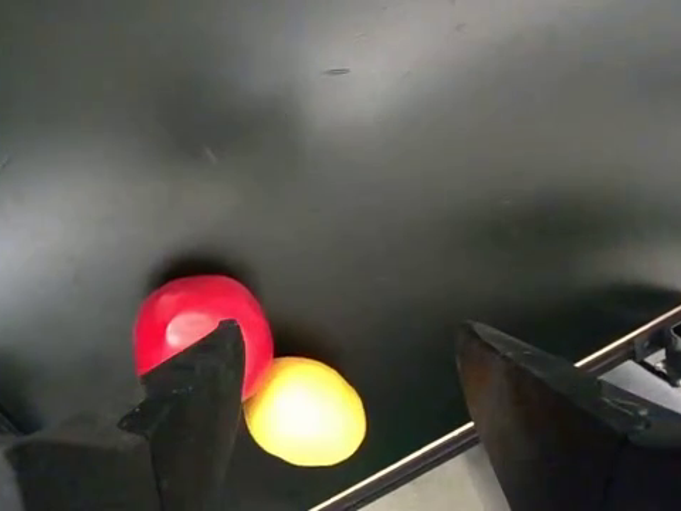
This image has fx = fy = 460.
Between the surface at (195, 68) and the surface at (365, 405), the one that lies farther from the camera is the surface at (365, 405).
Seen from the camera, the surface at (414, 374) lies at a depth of 32.1 centimeters.
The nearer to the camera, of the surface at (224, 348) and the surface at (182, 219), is the surface at (224, 348).
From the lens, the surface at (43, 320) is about 23.9 centimeters away.
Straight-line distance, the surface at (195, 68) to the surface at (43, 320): 15.7 centimeters.
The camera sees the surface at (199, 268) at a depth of 25.1 centimeters.
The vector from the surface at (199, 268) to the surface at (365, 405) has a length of 15.3 centimeters.
